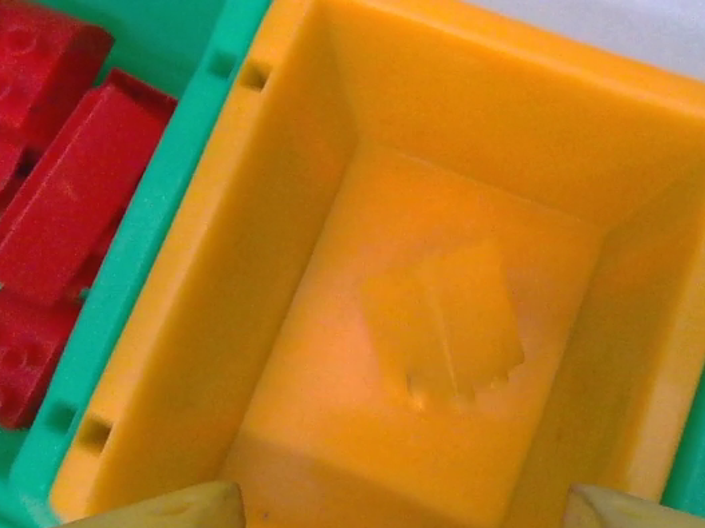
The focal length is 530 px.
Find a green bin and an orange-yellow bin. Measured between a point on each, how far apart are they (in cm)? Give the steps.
Green bin: at (139, 281), depth ≈ 11.9 cm
Orange-yellow bin: at (534, 80), depth ≈ 12.5 cm
Offset across the image ≈ 10.3 cm
Depth offset = 12.5 - 11.9 = 0.6 cm
Distance = sqrt(offset across the image^2 + depth offset^2) = sqrt(10.3^2 + 0.6^2) = 10.3 cm
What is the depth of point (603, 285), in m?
0.17
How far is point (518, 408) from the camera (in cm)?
18.4
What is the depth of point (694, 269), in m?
0.11
